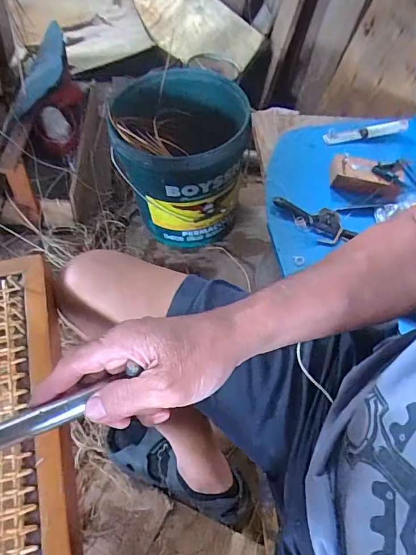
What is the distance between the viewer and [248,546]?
2.484ft

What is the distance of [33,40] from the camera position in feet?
5.509

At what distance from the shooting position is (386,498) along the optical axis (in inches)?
11.04

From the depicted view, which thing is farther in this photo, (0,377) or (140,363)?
(0,377)

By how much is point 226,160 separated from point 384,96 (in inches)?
18.80

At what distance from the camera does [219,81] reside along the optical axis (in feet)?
3.162

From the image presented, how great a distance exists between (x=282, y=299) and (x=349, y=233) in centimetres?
45.7

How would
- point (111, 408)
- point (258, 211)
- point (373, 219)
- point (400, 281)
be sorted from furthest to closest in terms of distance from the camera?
point (258, 211)
point (373, 219)
point (400, 281)
point (111, 408)

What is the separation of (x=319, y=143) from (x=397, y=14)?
16.57 inches

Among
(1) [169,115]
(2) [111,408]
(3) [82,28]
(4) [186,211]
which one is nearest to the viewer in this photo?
(2) [111,408]

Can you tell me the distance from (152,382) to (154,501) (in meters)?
0.609

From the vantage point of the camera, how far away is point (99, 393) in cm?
29.3

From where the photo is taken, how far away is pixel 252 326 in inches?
12.20

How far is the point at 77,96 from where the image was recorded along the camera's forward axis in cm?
139.9

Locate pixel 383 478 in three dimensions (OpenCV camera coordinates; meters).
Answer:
(0.120, 0.137, 0.286)

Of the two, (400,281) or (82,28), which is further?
(82,28)

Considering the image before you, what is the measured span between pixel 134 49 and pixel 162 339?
186.4 centimetres

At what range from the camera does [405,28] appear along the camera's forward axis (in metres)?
0.955

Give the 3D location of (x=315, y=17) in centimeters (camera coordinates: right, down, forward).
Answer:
(30.5, -73.6, 118.6)

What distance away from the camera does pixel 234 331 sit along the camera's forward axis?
0.996 ft

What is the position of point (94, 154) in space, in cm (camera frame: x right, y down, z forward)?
(-35.2, -38.2, 130.1)

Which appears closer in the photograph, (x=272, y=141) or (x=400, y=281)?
(x=400, y=281)

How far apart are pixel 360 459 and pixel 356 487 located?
0.062 ft
